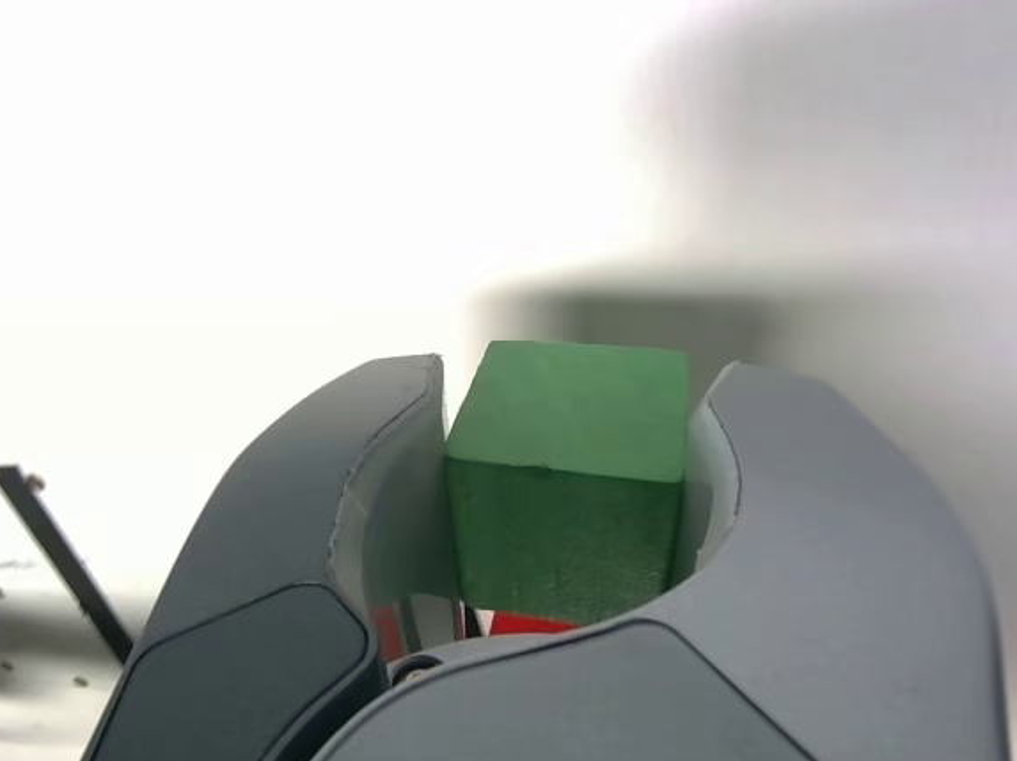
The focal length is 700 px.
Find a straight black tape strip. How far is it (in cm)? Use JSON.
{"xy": [57, 552], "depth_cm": 32.4}
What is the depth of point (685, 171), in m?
0.169
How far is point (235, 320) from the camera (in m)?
0.228
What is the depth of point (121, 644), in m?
0.354
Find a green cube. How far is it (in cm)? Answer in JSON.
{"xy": [572, 476], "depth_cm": 10.5}
